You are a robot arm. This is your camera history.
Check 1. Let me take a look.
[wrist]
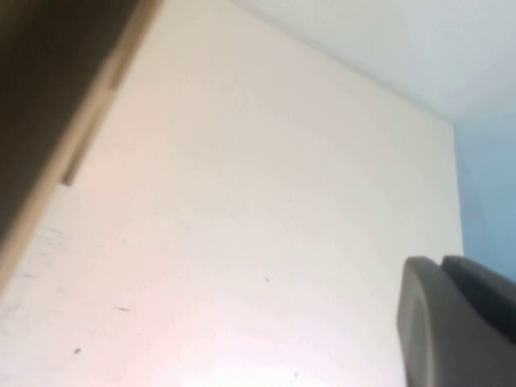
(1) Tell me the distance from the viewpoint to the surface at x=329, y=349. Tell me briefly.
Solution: Approximately 47.9 centimeters.
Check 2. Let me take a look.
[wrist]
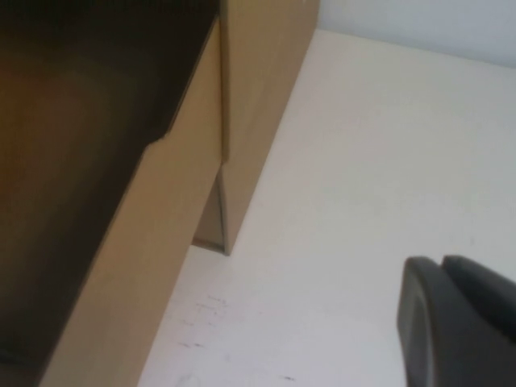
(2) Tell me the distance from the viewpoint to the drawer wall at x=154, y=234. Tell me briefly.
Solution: Roughly 23.0 centimeters.
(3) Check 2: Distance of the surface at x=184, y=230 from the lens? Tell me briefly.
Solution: I'd estimate 28.0 centimeters.
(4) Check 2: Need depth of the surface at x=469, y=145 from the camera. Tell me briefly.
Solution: I'd estimate 53.7 centimeters.
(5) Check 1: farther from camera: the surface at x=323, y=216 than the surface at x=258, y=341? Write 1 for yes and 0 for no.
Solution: 1
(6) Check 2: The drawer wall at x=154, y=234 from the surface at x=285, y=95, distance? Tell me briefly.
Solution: ~33.2 centimeters
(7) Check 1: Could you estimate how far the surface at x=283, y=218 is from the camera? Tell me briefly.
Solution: That's 52.9 centimeters.
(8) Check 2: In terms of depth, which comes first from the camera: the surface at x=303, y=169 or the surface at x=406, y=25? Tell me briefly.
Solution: Closer: the surface at x=303, y=169
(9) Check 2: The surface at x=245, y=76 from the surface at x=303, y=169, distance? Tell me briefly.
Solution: My estimate is 23.0 centimeters.
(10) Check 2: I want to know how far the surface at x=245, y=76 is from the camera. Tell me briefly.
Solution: Its depth is about 30.3 centimeters.
